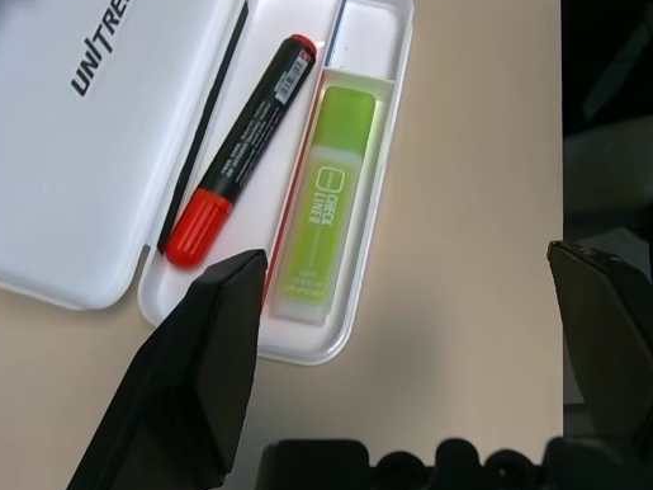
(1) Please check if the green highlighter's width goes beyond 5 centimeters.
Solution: No
